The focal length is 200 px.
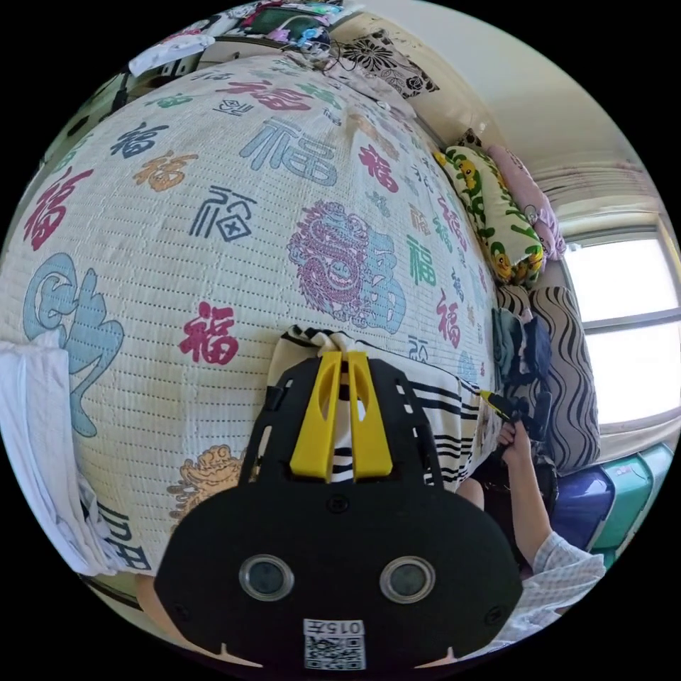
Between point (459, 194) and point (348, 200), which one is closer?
point (348, 200)

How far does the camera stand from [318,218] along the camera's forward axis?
0.200 m

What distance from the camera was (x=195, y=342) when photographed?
124mm

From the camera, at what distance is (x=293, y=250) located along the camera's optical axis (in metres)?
0.179

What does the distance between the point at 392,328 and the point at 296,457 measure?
0.725 feet

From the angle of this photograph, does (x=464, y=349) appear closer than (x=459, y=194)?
Yes

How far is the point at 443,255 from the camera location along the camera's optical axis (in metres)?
0.397

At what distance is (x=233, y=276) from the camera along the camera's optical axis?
0.471ft

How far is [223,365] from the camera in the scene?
137 millimetres

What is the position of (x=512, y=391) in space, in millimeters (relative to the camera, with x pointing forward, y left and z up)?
(764, -855, -222)

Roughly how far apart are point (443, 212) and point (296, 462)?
0.689 meters

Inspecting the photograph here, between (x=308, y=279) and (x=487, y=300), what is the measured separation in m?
0.824

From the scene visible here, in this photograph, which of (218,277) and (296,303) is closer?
(218,277)

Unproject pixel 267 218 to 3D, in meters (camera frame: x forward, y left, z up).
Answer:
(0.163, 0.073, 0.126)

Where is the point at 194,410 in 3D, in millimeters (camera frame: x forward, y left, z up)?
(119, 109, -46)

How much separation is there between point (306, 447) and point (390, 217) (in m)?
0.356

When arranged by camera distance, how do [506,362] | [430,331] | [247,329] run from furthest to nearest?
[506,362] → [430,331] → [247,329]

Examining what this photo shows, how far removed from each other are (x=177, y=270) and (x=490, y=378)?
0.819m

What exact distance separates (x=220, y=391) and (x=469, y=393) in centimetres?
42.7

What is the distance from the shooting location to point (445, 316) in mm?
361

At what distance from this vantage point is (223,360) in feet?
0.450

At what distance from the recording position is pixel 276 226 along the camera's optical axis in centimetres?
16.9

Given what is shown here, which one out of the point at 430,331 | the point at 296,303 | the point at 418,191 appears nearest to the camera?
the point at 296,303
